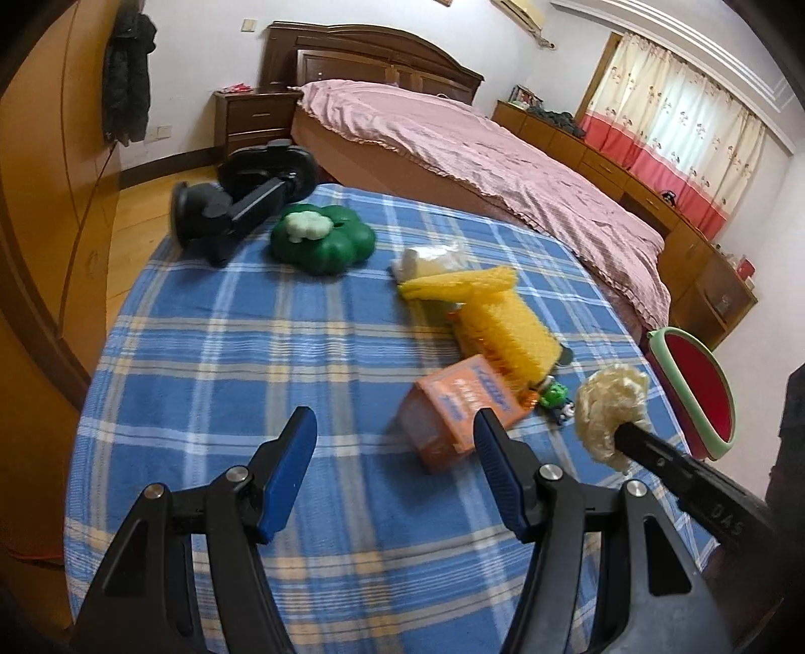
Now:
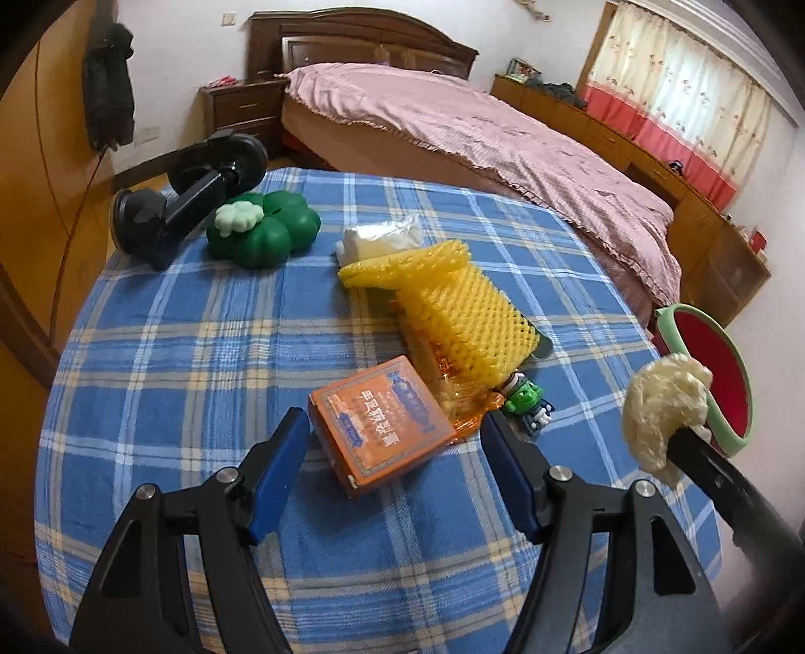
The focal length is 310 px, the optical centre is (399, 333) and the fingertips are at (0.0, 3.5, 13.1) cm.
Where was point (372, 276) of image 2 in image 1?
[438, 291]
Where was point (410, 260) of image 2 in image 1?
[478, 279]
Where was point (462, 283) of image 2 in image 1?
[508, 302]
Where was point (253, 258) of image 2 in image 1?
[323, 265]
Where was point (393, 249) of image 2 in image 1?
[444, 269]
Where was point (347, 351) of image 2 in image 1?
[414, 353]
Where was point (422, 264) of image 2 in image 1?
[487, 283]
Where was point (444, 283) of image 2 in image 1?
[497, 300]
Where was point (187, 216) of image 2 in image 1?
[251, 217]
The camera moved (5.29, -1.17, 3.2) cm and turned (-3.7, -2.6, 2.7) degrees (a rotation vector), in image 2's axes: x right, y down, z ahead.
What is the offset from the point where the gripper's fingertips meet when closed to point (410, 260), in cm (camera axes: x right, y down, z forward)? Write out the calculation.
Same point in image 1: (478, 279)
Lens distortion: small
Corrected for the turn = (478, 279) rotated by (3.7, 2.6, -2.7) degrees = (491, 253)
Parallax in x = 491 − 410 = 81 px
Pixels from centre = 491 − 399 = 92 px
Depth = (focal length × move right − pixels from centre × move ahead) ÷ parallax = (310 × 5.29 − 92 × 3.2) ÷ 81 = (1639.9 − 294.4) ÷ 81 = 1345.5 ÷ 81 = 16.6 cm
Right of the camera = (x − centre x) × depth ÷ focal length = (410 − 399) × 16.6 ÷ 310 = 0.6 cm
Down from the camera = (y − centre y) × depth ÷ focal length = (260 − 333) × 16.6 ÷ 310 = -3.9 cm
From the fingertips = (right, down, depth) − fingertips = (0.6, -3.9, 16.6) − (0.0, 3.5, 13.1) = (0.6, -7.4, 3.5) cm
Between the fingers? no
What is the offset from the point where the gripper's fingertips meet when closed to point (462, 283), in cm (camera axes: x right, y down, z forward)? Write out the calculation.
Same point in image 1: (508, 302)
Lens distortion: too large to triangulate
Depth by eye ≈ 19.1 cm
Right of the camera = (x − centre x) × depth ÷ focal length = (462 − 399) × 19.1 ÷ 310 = 3.9 cm
Down from the camera = (y − centre y) × depth ÷ focal length = (283 − 333) × 19.1 ÷ 310 = -3.1 cm
From the fingertips = (right, down, depth) − fingertips = (3.9, -3.1, 19.1) − (0.0, 3.5, 13.1) = (3.9, -6.6, 6.0) cm
Between the fingers? no
